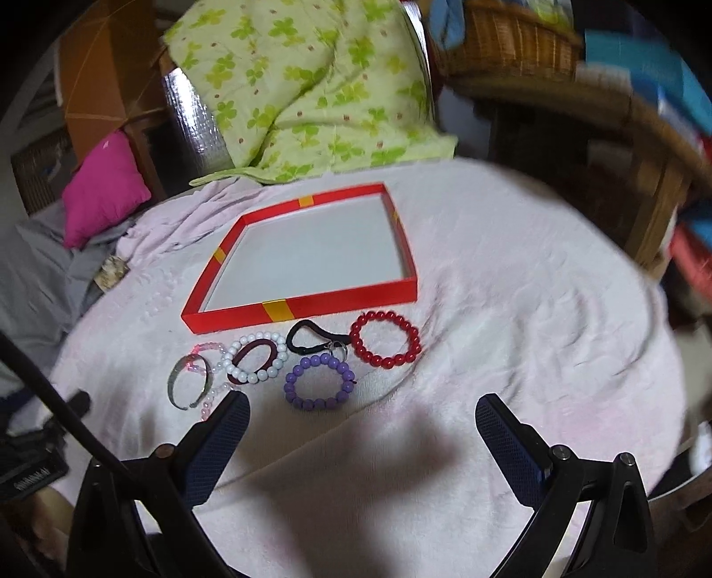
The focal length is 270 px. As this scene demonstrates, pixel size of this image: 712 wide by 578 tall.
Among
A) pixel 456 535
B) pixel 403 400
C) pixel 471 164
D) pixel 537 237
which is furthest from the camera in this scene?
pixel 471 164

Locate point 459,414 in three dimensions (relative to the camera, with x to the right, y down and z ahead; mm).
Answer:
(73, 75, 183)

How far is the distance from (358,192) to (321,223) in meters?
0.09

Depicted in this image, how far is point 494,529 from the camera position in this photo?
0.410ft

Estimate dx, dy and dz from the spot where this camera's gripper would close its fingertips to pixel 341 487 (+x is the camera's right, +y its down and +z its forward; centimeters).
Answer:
(-1.4, 8.4, 3.3)

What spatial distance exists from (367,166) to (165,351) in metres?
0.60

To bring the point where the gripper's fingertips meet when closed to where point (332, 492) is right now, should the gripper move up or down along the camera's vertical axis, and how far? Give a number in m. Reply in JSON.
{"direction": "down", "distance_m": 0.088}

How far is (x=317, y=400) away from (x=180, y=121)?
47.92 inches

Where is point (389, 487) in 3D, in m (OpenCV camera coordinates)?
(0.019, 0.118, 0.158)

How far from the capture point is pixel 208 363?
0.847 ft

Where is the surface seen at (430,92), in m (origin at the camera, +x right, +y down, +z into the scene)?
(0.238, -0.760, 0.690)

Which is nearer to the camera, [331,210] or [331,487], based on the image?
[331,487]

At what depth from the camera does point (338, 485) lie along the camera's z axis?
16.3 centimetres

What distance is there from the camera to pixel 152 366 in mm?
271

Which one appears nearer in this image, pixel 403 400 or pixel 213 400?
pixel 403 400

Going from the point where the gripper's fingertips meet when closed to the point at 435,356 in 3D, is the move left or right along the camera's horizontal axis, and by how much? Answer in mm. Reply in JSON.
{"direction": "right", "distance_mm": 60}

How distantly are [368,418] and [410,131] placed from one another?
0.85 m

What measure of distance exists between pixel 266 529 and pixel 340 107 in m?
0.97

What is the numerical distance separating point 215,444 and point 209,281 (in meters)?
0.33

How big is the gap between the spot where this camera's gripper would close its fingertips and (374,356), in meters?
0.10

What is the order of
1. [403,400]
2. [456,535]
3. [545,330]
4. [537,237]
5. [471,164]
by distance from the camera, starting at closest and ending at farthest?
1. [456,535]
2. [403,400]
3. [545,330]
4. [537,237]
5. [471,164]

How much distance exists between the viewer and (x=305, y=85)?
0.66 m

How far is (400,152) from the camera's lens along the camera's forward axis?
61.4 centimetres

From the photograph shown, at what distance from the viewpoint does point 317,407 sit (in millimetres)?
203

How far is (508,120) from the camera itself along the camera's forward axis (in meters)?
0.75

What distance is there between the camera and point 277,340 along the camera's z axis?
0.838 feet
